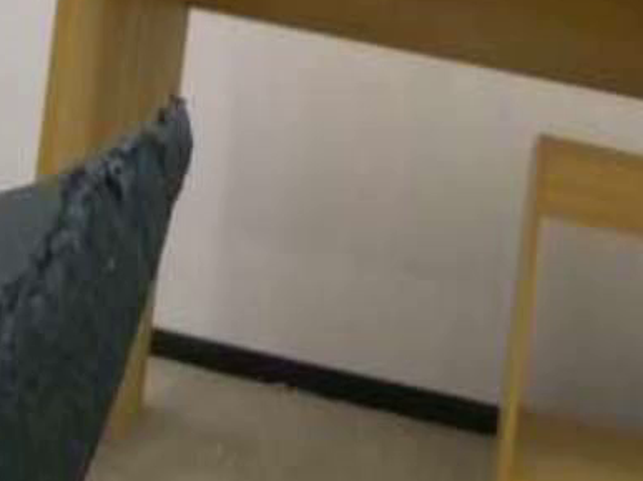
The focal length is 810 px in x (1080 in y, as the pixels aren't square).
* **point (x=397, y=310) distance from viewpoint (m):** 1.7
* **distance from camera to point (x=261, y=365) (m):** 1.7
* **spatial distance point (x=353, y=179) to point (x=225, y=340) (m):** 0.4
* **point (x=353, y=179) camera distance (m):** 1.7
